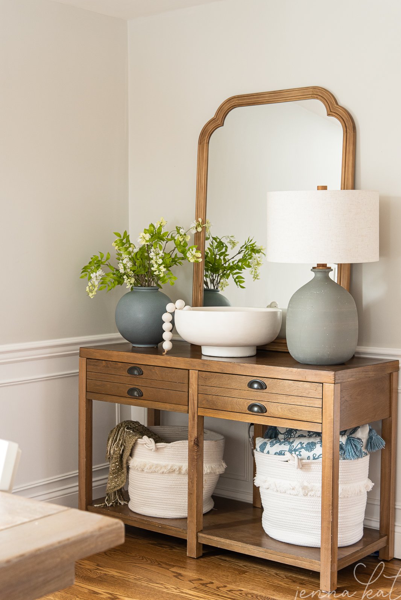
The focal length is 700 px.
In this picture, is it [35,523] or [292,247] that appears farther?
[292,247]

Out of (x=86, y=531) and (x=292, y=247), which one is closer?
(x=86, y=531)

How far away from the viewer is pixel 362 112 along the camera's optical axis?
9.96 ft

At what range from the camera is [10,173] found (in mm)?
3223

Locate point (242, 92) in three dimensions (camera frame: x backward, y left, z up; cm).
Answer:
(-339, -20, 101)

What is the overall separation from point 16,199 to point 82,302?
651 mm

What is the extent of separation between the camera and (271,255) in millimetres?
2815

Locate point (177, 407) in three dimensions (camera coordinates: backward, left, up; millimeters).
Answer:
(-3000, 99, -460)

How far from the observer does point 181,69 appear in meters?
3.61

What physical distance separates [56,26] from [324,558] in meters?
2.71

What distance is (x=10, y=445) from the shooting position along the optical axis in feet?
4.86

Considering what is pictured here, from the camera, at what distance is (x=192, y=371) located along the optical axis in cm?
295

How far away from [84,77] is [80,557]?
293cm

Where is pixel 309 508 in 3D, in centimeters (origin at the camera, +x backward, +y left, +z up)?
(-276, -43, -82)

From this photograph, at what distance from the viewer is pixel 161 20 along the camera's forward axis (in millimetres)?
3662

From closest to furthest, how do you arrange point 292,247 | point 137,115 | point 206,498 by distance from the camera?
point 292,247
point 206,498
point 137,115

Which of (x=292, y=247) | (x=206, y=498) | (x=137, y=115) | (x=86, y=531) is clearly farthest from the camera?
(x=137, y=115)

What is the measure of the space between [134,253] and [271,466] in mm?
1229

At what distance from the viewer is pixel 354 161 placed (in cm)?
304

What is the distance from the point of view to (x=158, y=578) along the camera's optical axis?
278cm

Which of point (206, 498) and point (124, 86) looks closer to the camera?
point (206, 498)

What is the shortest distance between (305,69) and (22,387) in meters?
1.97

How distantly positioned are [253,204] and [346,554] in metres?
1.58
